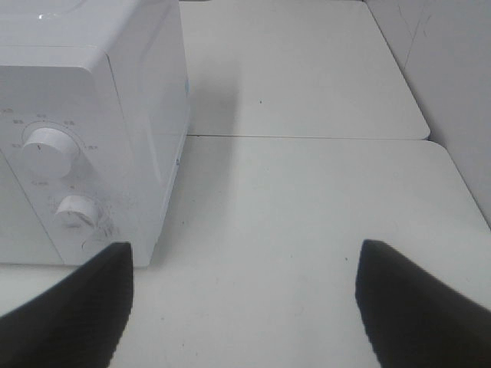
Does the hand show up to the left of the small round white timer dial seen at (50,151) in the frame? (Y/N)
N
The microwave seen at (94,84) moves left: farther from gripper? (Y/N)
Y
